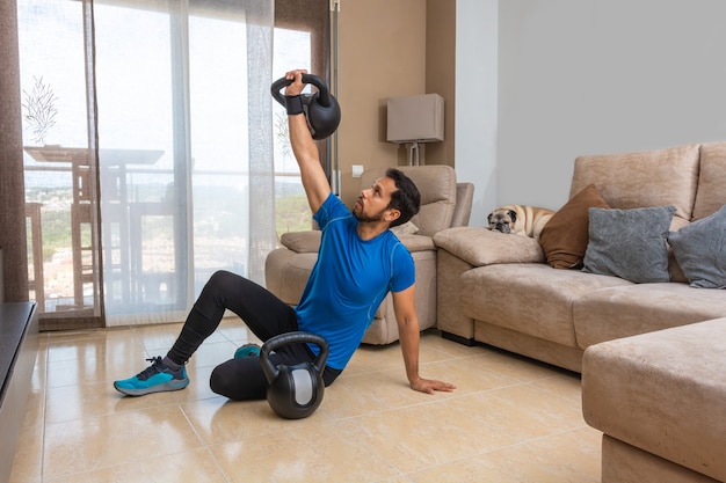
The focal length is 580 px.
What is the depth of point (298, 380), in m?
1.990
